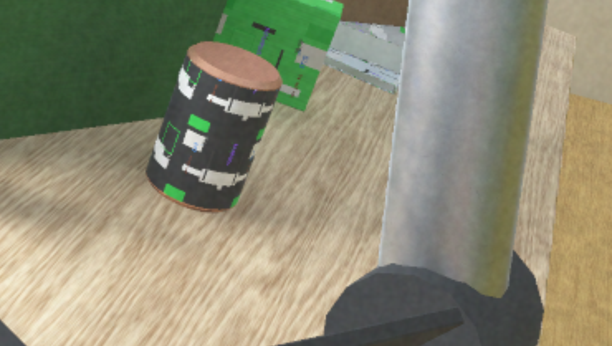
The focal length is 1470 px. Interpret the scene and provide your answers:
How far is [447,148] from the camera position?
76.8 centimetres

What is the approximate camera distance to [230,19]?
1.34 meters

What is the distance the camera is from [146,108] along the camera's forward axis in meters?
1.21

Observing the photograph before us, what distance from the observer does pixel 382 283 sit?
2.567ft

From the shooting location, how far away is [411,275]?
0.77 meters

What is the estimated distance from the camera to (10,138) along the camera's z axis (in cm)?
108.8

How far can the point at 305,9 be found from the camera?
132.9 cm

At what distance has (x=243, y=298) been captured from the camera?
0.99 metres

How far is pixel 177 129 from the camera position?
107.2 centimetres
